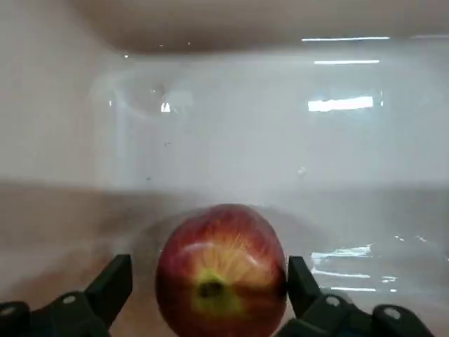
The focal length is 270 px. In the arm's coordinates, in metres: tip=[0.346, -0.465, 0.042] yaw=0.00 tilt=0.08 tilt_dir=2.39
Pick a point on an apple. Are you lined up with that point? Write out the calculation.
Apple: at (221, 270)
Spot straight below the gripper: (211, 260)
Offset right in the picture ~ 0.008 m
Offset up in the picture ~ 0.005 m, ignoring height (the point only appears below the landing spot because of the viewpoint)
Picture right, in the arm's axes = (cos(yaw), sin(yaw)) = (cos(0.00), sin(0.00)) = (1.000, 0.000)
Picture up, in the arm's axes = (-sin(yaw), cos(yaw)) = (0.000, 1.000)
Move = offset right * picture right + offset up * picture up = 0.008 * (1.000, 0.000) + 0.005 * (0.000, 1.000) = (0.008, 0.005) m
Target = tip + move = (0.346, -0.465) + (0.008, 0.005) = (0.354, -0.460) m
Length of the move = sqrt(0.008**2 + 0.005**2) = 0.009 m
Lined up (within 0.02 m)? 0.009 < 0.02, so yes
